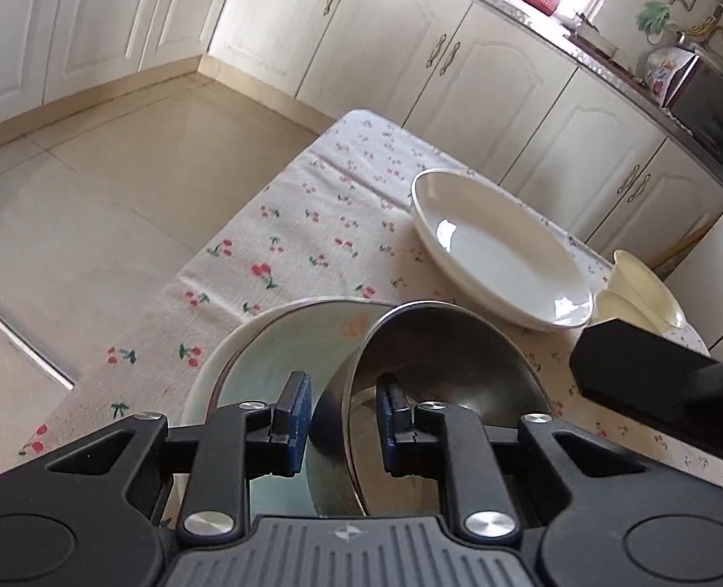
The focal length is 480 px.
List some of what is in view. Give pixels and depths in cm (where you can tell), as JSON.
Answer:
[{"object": "steel bowl", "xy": [437, 370], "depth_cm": 15.9}, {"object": "floral plate", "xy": [275, 344]}]

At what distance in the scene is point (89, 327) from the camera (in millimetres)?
726

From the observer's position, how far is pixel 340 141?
1.301 ft

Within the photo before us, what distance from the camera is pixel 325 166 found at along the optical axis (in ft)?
1.158

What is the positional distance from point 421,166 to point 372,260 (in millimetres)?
179

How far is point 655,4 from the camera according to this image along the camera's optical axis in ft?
4.293

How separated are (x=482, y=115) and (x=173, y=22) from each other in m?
1.012

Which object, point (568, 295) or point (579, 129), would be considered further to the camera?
point (579, 129)

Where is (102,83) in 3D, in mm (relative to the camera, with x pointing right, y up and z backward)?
(-730, 582, -1105)

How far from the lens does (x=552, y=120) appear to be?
4.334ft

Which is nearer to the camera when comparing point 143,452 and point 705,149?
point 143,452

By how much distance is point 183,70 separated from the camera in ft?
4.830

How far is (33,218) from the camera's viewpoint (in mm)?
805

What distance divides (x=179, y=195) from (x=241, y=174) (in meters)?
0.225

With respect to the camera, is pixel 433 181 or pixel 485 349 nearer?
pixel 485 349

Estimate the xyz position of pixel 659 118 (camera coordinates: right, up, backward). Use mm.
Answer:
(932, 531, -1203)

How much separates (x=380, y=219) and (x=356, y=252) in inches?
2.01

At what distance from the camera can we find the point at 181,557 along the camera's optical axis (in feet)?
0.175
